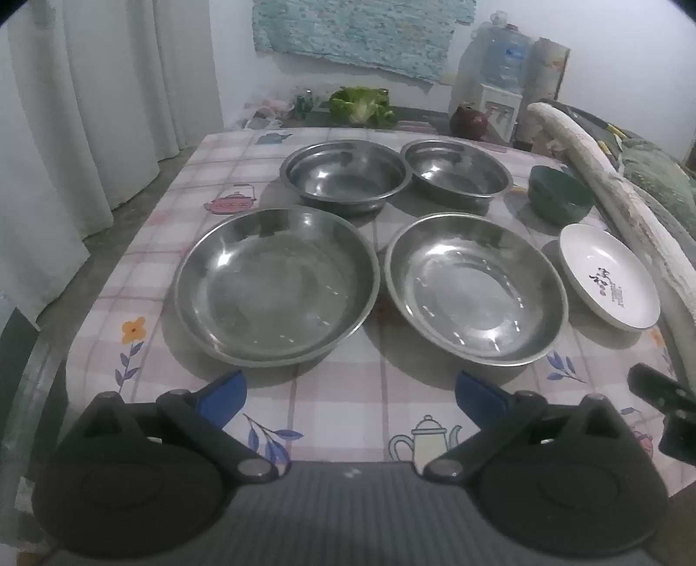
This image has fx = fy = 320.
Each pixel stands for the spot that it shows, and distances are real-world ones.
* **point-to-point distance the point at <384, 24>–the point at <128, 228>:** 1834 millimetres
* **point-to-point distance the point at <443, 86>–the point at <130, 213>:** 2008 millimetres
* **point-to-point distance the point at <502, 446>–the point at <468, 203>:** 385 millimetres
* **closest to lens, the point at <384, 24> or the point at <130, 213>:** the point at <130, 213>
